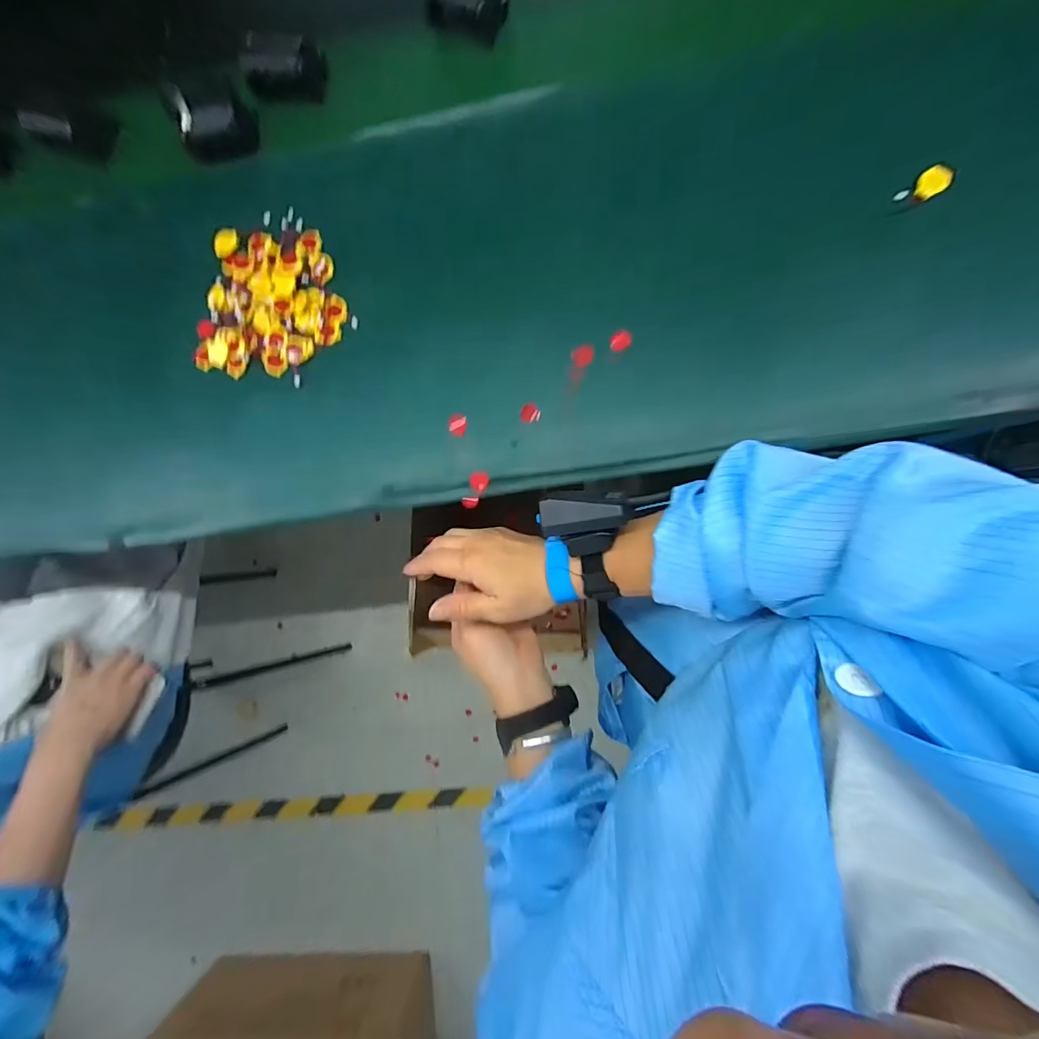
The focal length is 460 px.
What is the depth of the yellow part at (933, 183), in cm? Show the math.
Endpoints: (912, 193), (954, 171)
Physical size ≈ 3.8 cm
Size in the image = √((954 − 912)² + (193 − 171)²) = 47 px
Depth = focal length × physical size ÷ size in the image = 460 × 3.8 ÷ 47 = 37.2 cm
